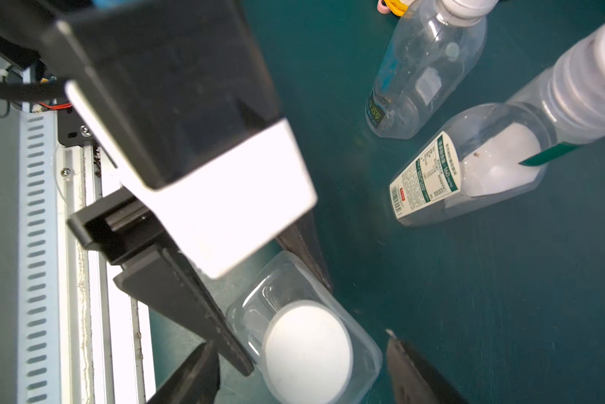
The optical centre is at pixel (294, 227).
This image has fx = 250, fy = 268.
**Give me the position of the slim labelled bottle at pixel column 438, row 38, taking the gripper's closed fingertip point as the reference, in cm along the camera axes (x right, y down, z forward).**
(10.4, -17.2, 9.5)

